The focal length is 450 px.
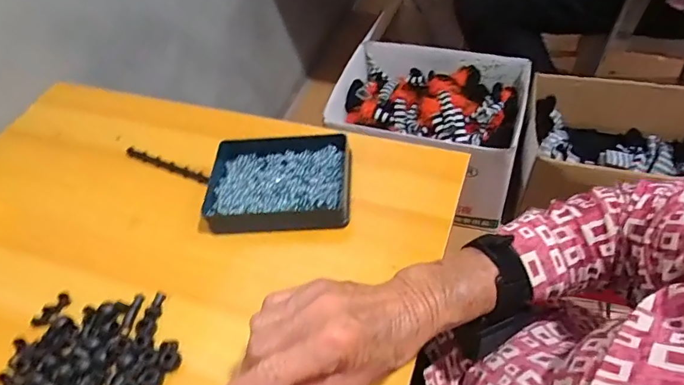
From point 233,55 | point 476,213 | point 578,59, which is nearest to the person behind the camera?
point 476,213

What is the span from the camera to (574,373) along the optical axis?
0.28m

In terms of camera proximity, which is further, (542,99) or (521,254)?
(542,99)

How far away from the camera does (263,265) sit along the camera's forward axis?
453mm

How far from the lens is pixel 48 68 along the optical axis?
697 millimetres

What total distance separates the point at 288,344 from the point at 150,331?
200mm

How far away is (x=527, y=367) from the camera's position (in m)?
0.34

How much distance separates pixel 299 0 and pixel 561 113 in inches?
38.45

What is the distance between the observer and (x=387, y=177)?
0.50 metres

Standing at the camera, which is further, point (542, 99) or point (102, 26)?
point (542, 99)

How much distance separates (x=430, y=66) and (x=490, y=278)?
0.79 meters

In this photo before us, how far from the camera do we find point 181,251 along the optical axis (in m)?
0.48

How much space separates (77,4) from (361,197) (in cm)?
57.4

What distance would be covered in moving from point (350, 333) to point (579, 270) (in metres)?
0.20

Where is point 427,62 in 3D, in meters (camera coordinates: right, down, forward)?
(0.196, -0.295, 1.023)

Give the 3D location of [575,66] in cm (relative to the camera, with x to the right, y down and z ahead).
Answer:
(71.2, -38.4, 132.5)

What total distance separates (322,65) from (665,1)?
1.20m

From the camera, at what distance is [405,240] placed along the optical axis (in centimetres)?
44.3

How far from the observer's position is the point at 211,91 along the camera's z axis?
3.510ft

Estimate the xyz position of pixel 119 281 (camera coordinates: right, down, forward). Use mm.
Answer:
(-216, 88, 461)

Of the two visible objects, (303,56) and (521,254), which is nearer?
(521,254)

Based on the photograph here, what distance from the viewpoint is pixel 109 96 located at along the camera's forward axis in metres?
0.66

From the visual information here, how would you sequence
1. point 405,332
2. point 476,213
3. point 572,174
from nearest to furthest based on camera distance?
point 405,332 < point 572,174 < point 476,213
